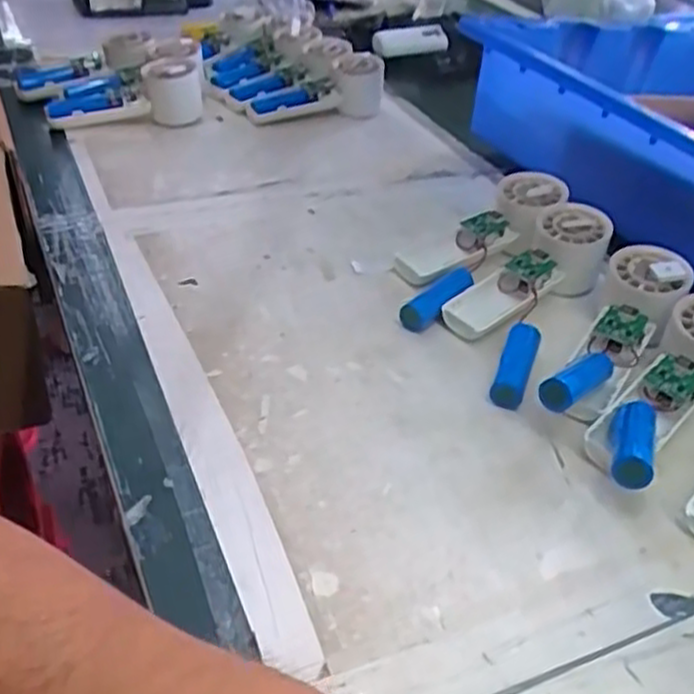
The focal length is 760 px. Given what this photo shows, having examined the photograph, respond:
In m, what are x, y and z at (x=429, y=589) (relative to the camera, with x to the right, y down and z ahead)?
(0.041, 0.121, 0.381)

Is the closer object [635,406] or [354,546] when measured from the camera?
[354,546]

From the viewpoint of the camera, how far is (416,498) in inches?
16.90

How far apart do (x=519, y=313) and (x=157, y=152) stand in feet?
1.253

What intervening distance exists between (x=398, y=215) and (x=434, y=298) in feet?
0.449

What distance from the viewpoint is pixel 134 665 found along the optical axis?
21.7 centimetres

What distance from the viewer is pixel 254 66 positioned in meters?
0.872

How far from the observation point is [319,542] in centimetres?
39.7

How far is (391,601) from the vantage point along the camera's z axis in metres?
0.373

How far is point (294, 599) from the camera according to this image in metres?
0.373

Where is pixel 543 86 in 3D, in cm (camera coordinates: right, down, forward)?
(17.9, -23.8, 70.0)

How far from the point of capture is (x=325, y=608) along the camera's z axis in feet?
1.209

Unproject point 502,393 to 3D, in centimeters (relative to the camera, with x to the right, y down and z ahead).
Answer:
(10.0, 3.0, 48.9)

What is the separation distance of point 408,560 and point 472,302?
22.6cm

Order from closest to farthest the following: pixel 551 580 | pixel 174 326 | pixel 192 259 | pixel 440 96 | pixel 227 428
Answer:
pixel 551 580 < pixel 227 428 < pixel 174 326 < pixel 192 259 < pixel 440 96

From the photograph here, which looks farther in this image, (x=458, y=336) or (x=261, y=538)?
(x=458, y=336)

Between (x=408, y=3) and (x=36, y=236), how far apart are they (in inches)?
28.31

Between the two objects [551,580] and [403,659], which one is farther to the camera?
[551,580]

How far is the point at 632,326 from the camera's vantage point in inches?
20.57

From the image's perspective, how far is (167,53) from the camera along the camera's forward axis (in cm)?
80.8

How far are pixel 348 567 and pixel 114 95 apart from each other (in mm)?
564

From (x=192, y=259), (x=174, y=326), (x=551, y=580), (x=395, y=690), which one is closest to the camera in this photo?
(x=395, y=690)

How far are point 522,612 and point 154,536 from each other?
191 mm
